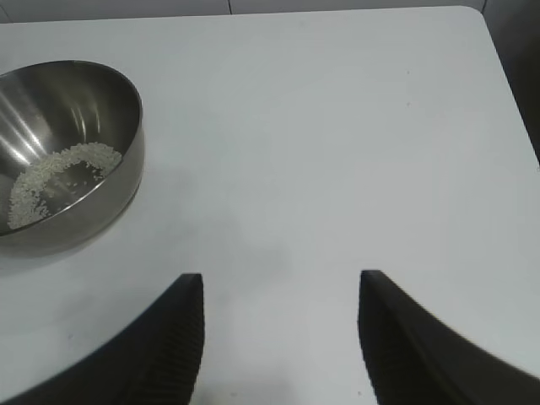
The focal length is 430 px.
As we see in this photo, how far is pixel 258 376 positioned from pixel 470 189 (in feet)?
0.849

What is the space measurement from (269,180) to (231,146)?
66 mm

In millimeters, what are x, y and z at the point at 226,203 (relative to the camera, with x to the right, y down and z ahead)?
(-45, 10, 420)

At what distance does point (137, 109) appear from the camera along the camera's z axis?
398 mm

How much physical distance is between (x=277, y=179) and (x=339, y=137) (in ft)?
0.293

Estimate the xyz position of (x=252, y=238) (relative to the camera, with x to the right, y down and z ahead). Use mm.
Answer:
(-18, 41, 392)

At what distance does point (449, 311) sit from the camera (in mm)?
337

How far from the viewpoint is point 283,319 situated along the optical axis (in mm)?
341

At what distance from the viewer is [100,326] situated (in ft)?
1.140

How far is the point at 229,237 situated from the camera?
1.294 feet

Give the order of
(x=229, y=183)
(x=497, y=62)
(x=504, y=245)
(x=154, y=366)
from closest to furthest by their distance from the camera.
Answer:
(x=154, y=366)
(x=504, y=245)
(x=229, y=183)
(x=497, y=62)

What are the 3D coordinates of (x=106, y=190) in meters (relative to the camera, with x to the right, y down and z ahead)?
(-0.133, -0.002, 0.348)

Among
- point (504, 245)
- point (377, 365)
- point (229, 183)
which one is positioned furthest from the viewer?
point (229, 183)

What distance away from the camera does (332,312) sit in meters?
0.343

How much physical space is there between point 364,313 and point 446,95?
451 mm

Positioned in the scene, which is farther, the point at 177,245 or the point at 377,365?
the point at 177,245

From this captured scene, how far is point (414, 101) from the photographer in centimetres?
49.9

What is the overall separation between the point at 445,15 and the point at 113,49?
1.533ft

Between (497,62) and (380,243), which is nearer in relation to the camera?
(380,243)

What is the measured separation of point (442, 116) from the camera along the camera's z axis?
0.479 metres

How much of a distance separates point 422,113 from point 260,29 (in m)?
0.271

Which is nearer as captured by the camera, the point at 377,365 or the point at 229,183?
the point at 377,365

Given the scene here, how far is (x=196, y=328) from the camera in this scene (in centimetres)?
10.9
